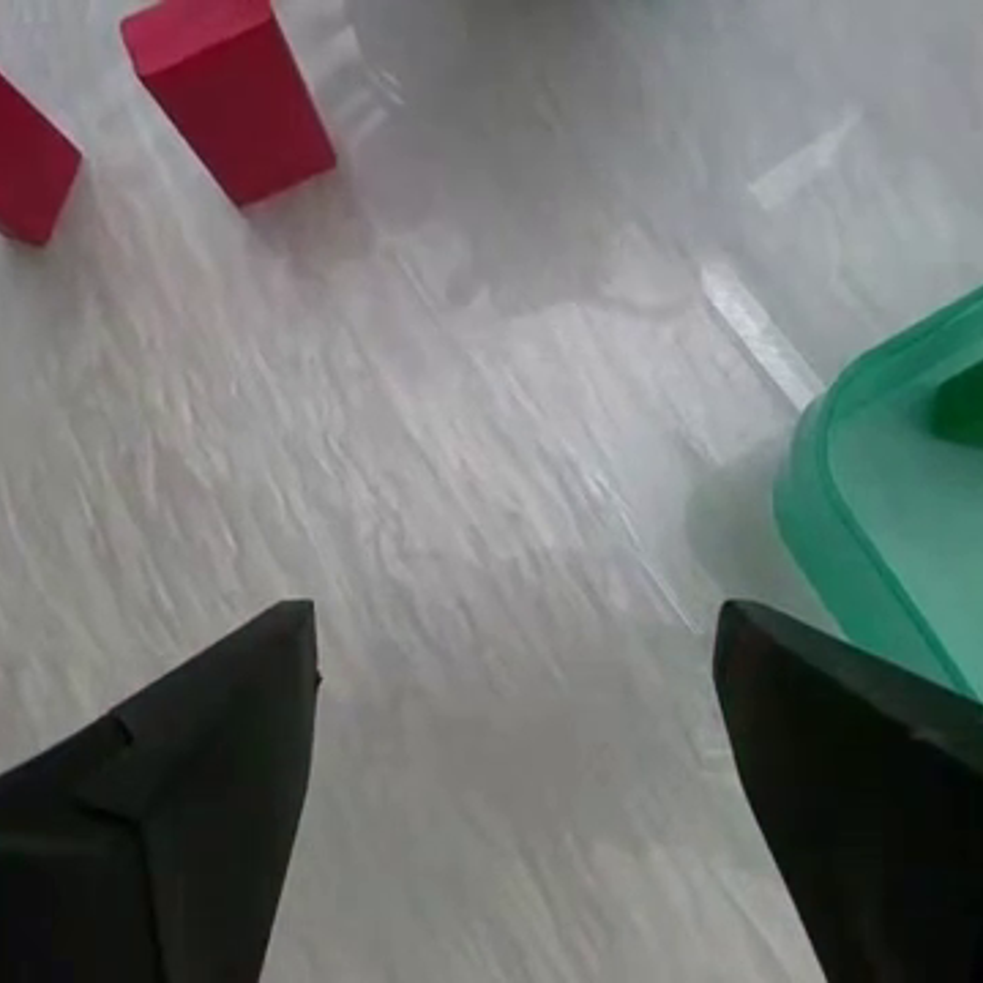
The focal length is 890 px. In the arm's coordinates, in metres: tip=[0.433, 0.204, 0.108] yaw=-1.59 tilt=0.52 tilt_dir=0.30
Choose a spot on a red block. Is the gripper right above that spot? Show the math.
Red block: at (211, 55)
Where the gripper would land: (567, 628)
Offset right in the picture: about -0.067 m
Offset up in the picture: about 0.118 m
Picture right, in the arm's axes = (cos(yaw), sin(yaw)) = (cos(-1.59), sin(-1.59)) = (-0.019, -1.000)
Picture up, in the arm's axes = (-sin(yaw), cos(yaw)) = (1.000, -0.019)
Move = offset right * picture right + offset up * picture up = -0.067 * (-0.019, -1.000) + 0.118 * (1.000, -0.019) = (0.119, 0.065) m
Target = tip + move = (0.433, 0.204) + (0.119, 0.065) = (0.552, 0.269) m
Distance to move = sqrt(0.119^2 + 0.065^2) = 0.136 m
Lined up (within 0.02 m)? 0.136 >= 0.02, so no
